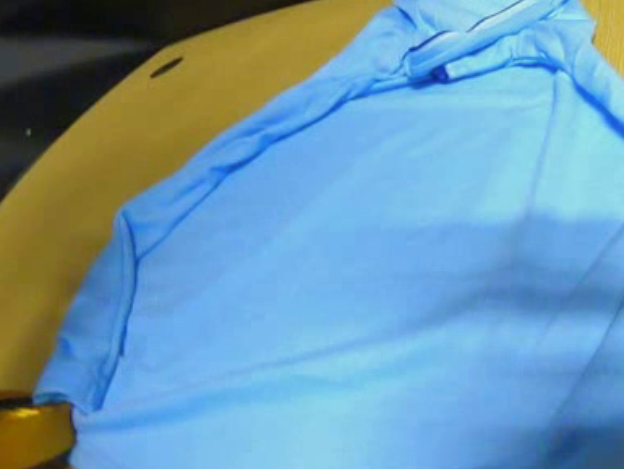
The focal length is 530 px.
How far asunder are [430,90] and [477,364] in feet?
0.735

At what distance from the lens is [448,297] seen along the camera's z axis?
0.191m

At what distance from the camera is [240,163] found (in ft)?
1.115

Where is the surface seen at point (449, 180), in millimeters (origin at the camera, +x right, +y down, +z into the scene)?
(65, -30, 244)

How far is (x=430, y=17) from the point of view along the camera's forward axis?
15.64 inches

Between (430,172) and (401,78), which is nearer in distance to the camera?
(430,172)

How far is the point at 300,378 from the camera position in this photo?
0.192 m

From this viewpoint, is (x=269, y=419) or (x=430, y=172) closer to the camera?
(x=269, y=419)

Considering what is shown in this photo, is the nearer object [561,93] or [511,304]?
[511,304]

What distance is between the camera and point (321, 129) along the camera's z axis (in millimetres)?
335

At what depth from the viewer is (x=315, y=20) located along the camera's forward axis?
0.572 metres

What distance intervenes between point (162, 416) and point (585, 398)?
172 mm

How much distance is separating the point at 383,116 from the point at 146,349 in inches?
7.99

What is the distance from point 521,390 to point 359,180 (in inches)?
6.21

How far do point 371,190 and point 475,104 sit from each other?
3.64 inches

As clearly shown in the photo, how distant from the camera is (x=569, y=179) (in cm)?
21.2

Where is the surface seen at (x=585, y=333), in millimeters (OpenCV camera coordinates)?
(91, 38, 154)

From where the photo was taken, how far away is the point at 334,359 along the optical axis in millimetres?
192

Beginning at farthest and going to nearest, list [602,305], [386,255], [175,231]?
[175,231] > [386,255] > [602,305]

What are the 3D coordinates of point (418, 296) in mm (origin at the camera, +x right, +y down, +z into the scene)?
(42, 27, 198)

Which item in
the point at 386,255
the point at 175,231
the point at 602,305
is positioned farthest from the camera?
the point at 175,231

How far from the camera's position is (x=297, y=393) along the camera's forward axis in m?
0.188

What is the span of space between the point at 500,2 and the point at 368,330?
1.203 feet
